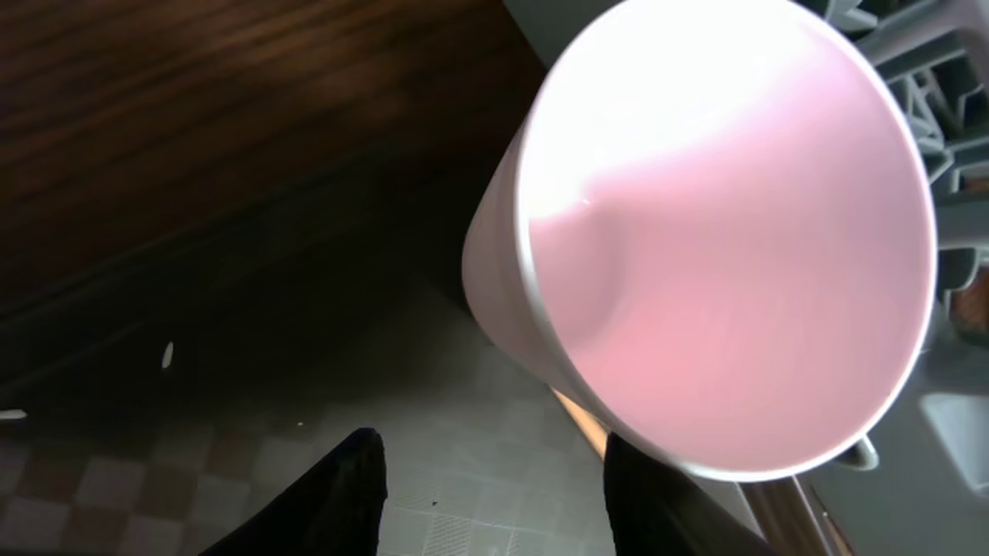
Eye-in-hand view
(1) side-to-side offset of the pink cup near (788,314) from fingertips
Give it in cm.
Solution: 5.7 cm to the right
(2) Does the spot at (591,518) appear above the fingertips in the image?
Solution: no
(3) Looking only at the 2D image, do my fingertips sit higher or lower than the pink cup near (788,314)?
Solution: lower
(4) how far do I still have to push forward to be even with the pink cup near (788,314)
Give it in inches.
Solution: about 0.5 in
